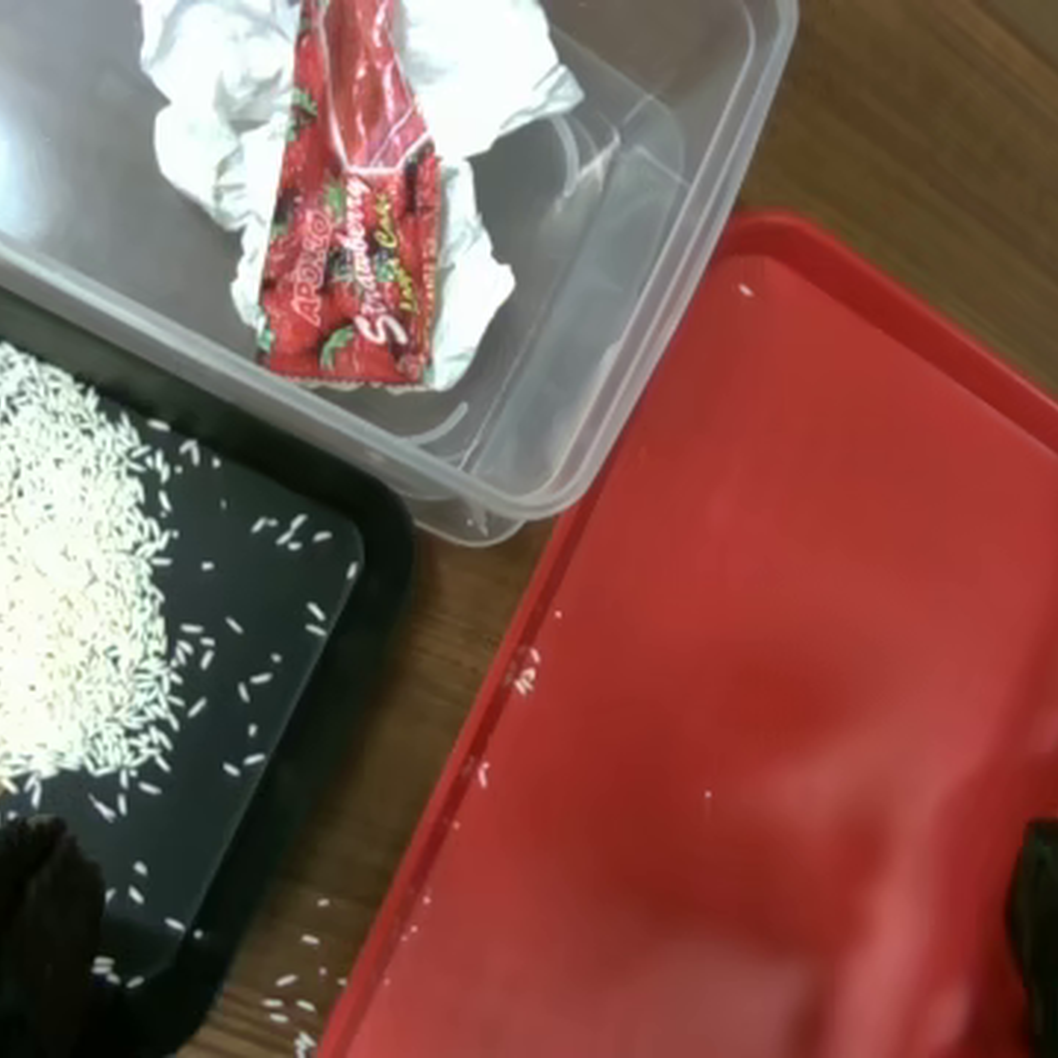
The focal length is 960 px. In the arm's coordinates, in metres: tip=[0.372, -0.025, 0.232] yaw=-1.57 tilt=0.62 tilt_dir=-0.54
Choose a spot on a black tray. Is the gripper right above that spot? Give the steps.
Black tray: at (274, 606)
Going straight down, the gripper lands at: (300, 671)
Gap right in the image ≈ -0.009 m
Gap up in the image ≈ 0.021 m
Image right, in the arm's axes = (cos(yaw), sin(yaw)) = (cos(-1.57), sin(-1.57)) = (0.001, -1.000)
Image up, in the arm's axes = (-sin(yaw), cos(yaw)) = (1.000, 0.001)
Move = gap right · image right + gap up · image up = -0.009 · (0.001, -1.000) + 0.021 · (1.000, 0.001) = (0.021, 0.009) m
Goal = tip + move = (0.372, -0.025) + (0.021, 0.009) = (0.393, -0.016) m
Length of the move = √(0.021² + 0.009²) = 0.023 m
Lined up (within 0.02 m)? 0.023 ≥ 0.02, so no
